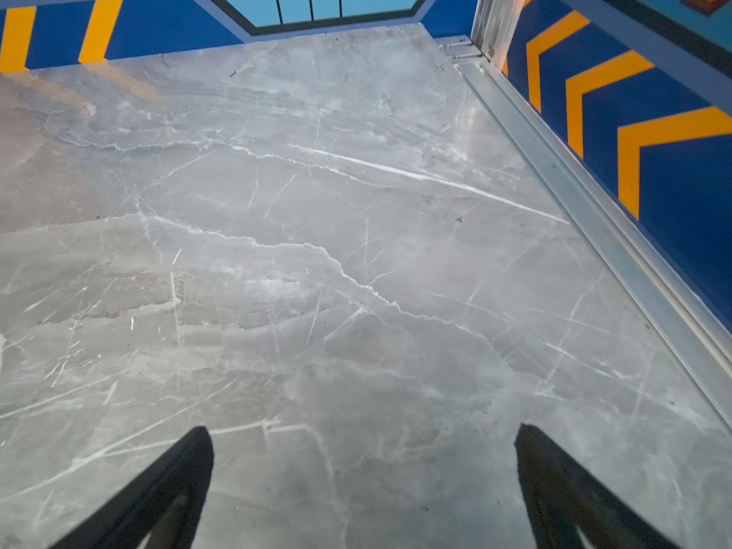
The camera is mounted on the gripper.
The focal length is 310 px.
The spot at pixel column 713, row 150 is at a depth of 22cm.
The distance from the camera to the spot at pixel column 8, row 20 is 31cm.
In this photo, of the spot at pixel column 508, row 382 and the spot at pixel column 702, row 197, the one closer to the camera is the spot at pixel column 508, row 382.
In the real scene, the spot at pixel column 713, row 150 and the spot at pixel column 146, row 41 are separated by 54cm, point to point.
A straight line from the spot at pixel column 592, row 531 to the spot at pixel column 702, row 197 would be 28cm long.
